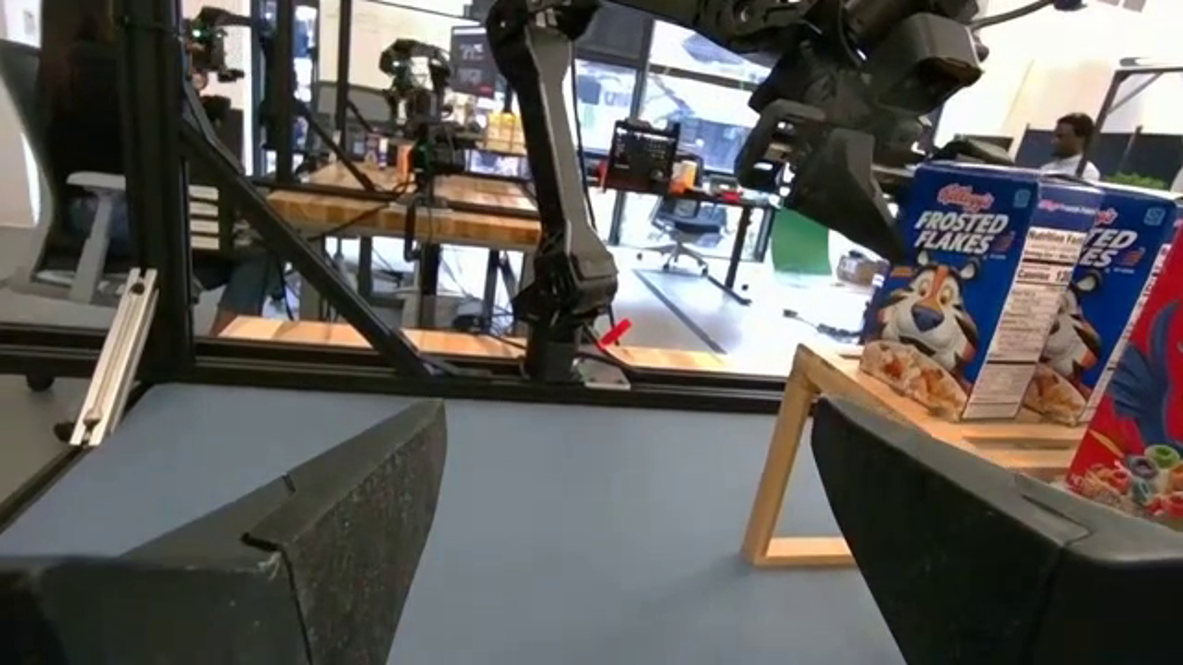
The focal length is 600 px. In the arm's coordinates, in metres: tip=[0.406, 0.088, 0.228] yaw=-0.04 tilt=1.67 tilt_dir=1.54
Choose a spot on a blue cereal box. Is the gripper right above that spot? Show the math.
Blue cereal box: at (995, 222)
Going straight down, the gripper lands: below the picture
Error right in the picture ≈ 0.179 m
Error up in the picture ≈ 0.183 m
Picture right, in the arm's axes = (cos(yaw), sin(yaw)) = (cos(-0.04), sin(-0.04)) = (0.999, -0.040)
Picture up, in the arm's axes = (-sin(yaw), cos(yaw)) = (0.040, 0.999)
Move = error right * picture right + error up * picture up = 0.179 * (0.999, -0.040) + 0.183 * (0.040, 0.999) = (0.186, 0.176) m
Target = tip + move = (0.406, 0.088) + (0.186, 0.176) = (0.592, 0.264) m
Length of the move = sqrt(0.186^2 + 0.176^2) = 0.256 m
Lined up (within 0.02 m)? 0.256 >= 0.02, so no
